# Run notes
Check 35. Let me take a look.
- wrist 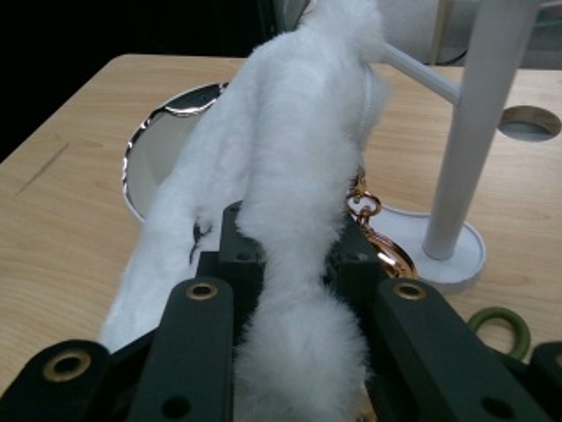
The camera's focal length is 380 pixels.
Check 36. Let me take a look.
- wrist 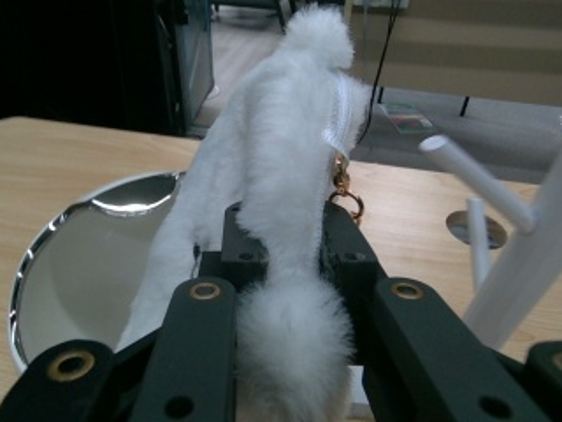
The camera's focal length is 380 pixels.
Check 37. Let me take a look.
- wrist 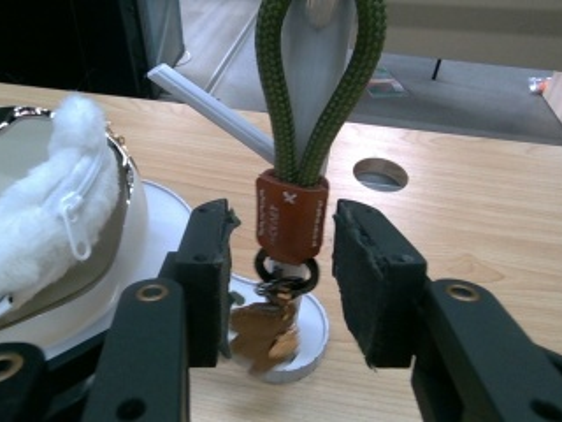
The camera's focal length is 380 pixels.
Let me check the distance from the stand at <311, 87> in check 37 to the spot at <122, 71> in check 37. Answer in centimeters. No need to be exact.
145

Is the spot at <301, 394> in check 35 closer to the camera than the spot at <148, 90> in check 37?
Yes

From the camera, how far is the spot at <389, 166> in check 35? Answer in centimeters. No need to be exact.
35

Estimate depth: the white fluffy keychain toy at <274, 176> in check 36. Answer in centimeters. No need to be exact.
10

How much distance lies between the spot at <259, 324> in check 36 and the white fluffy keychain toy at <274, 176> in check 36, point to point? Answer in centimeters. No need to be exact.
4

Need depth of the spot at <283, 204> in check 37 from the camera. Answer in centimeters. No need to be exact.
10

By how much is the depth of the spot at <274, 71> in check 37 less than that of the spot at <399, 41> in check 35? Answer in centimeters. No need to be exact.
154

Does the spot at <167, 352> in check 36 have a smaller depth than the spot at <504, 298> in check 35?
Yes

